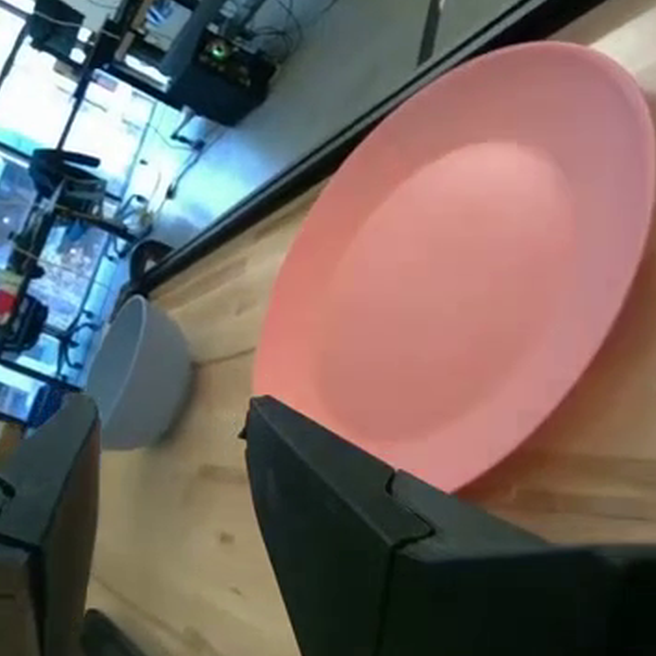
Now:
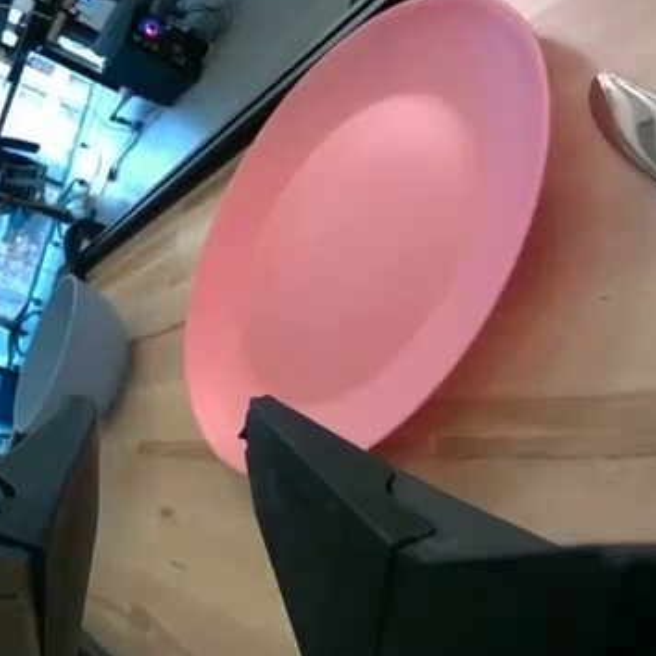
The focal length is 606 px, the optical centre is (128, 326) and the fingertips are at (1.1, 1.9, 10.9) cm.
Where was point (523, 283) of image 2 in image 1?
[620, 339]
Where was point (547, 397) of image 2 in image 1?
[643, 458]
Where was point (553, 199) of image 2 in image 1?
[654, 259]
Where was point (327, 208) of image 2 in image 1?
[409, 247]
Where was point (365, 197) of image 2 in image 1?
[452, 239]
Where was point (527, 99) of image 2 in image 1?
[631, 155]
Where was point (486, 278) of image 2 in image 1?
[583, 330]
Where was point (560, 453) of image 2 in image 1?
out of view
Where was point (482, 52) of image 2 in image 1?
[582, 105]
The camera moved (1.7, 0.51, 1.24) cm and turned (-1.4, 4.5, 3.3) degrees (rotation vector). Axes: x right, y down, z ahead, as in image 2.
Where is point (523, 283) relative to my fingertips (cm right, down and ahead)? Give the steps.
Match in image 1: (620, 339)
Lens distortion: small, but the point shifts too little to triangulate reliably
Estimated depth ≈ 21.2 cm
Right of the camera ≈ 14.0 cm
Down from the camera ≈ -1.5 cm
Offset = (right, down, depth) - fingertips = (14.0, -1.5, 21.2) - (1.1, 1.9, 10.9) = (12.9, -3.4, 10.3) cm
Between the fingers? no
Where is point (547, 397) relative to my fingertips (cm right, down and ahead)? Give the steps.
Match in image 1: (643, 458)
Lens distortion: small, but the point shifts too little to triangulate reliably
Estimated depth ≈ 19.0 cm
Right of the camera ≈ 13.3 cm
Down from the camera ≈ 2.3 cm
Offset = (right, down, depth) - fingertips = (13.3, 2.3, 19.0) - (1.1, 1.9, 10.9) = (12.2, 0.4, 8.1) cm
Between the fingers? no
